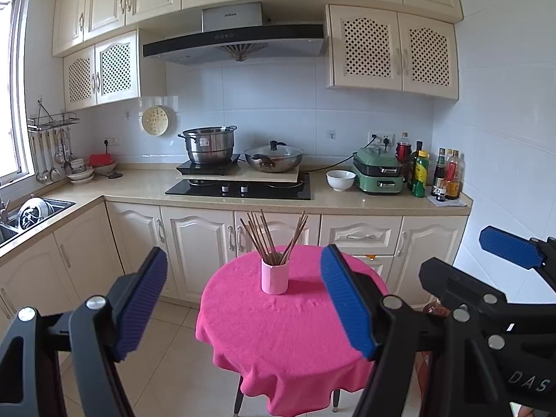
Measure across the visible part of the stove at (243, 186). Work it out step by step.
True size ≈ 76.2 cm
Endpoints: (173, 186), (309, 186)
Size in the image = 309 − 173 = 136 px
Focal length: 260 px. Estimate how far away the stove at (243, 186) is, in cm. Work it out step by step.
Distance = focal length × true size ÷ size in the image = 260 × 76.2 ÷ 136 = 145.7 cm
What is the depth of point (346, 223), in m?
1.11
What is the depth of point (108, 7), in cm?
116.7
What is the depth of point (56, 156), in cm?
154.9
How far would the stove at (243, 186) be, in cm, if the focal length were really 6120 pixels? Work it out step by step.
Distance = focal length × true size ÷ size in the image = 6120 × 76.2 ÷ 136 = 3429.0 cm
